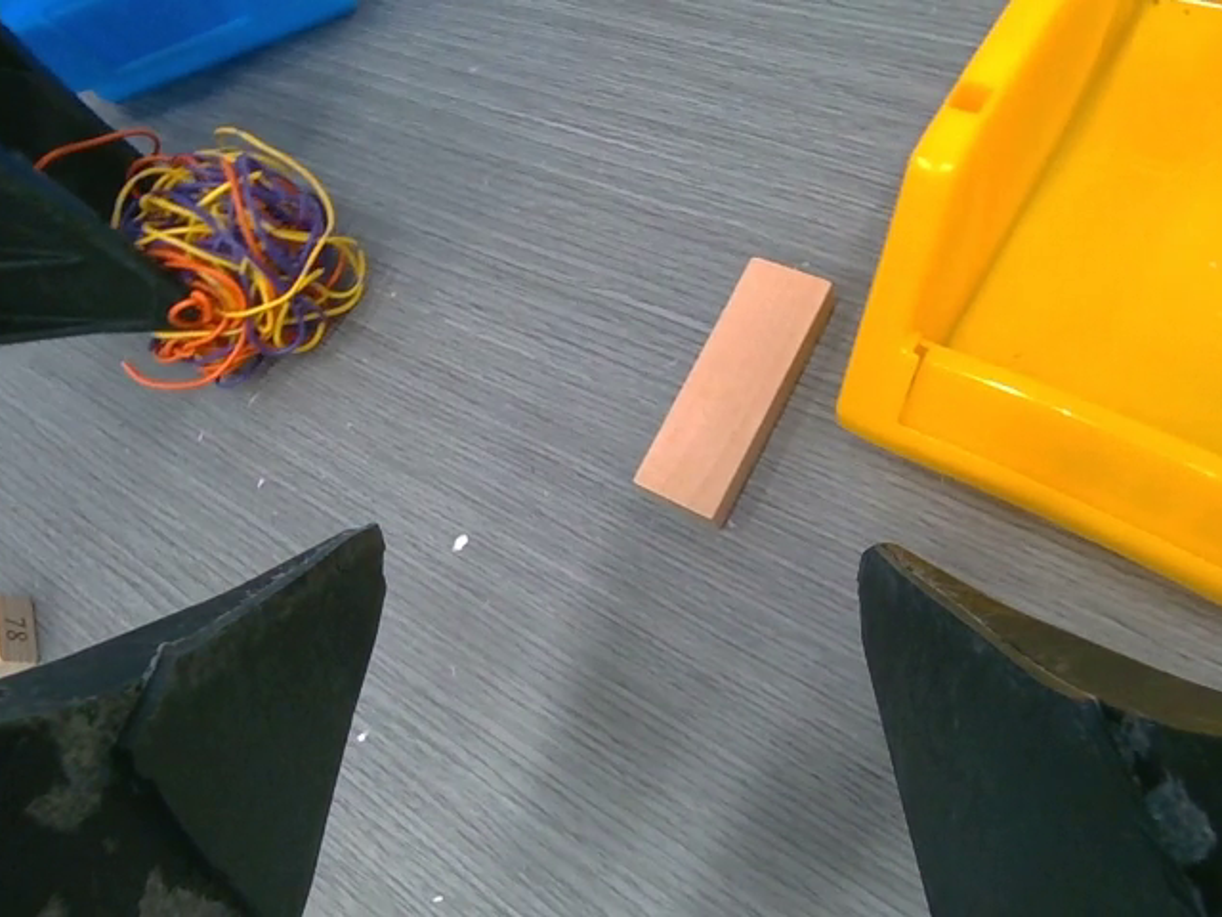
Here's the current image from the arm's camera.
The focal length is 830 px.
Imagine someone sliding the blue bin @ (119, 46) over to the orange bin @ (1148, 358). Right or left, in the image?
Right

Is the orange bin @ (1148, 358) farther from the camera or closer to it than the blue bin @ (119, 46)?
Closer

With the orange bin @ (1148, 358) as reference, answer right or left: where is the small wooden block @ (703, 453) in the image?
Left

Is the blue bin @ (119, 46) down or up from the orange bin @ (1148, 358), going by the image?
Up

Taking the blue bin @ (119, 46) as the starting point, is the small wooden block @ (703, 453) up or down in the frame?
Down

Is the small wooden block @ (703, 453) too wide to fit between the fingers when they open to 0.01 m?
Yes

